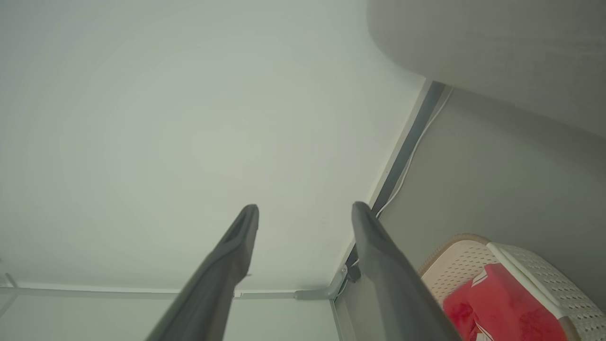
- camera to the basket near (474, 255) distance pls
- approx. 42.8 centimeters
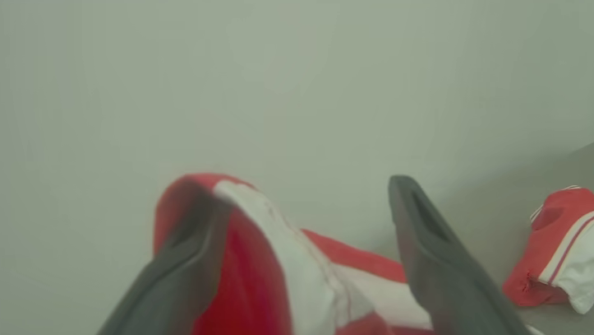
- camera to pixel (475, 243) distance pls
- approx. 61.7 centimeters
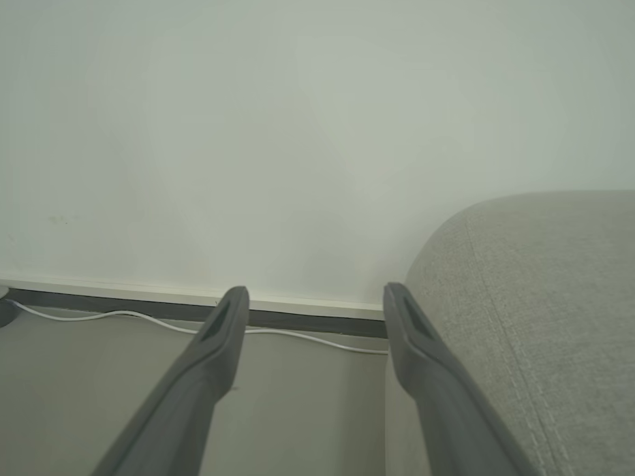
- camera to pixel (506, 325) distance pls
- approx. 17.1 centimeters
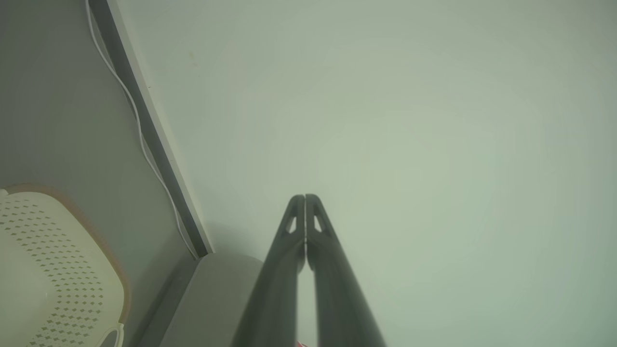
- camera to pixel (448, 327) distance pls
- approx. 110.6 centimeters
